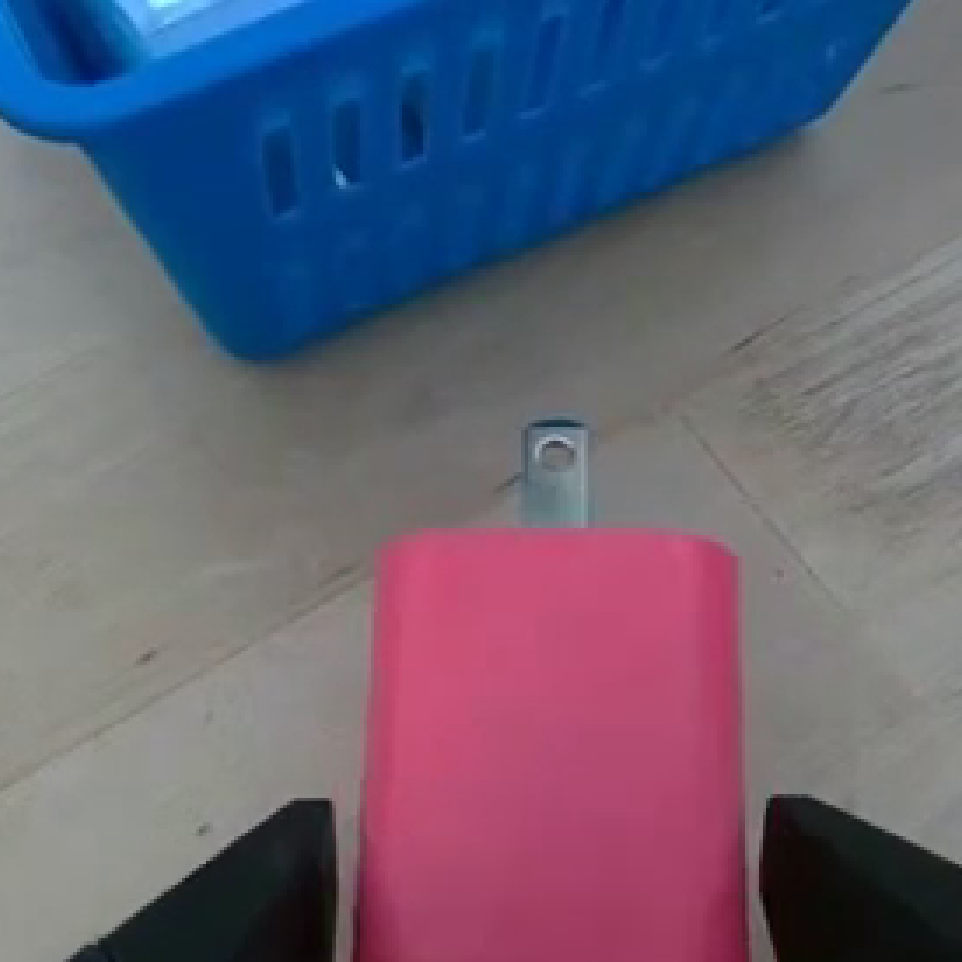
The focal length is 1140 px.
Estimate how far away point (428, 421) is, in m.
0.138
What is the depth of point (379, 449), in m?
0.137
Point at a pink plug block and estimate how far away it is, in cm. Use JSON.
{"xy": [557, 785], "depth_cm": 9.0}
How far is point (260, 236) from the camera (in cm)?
11.6
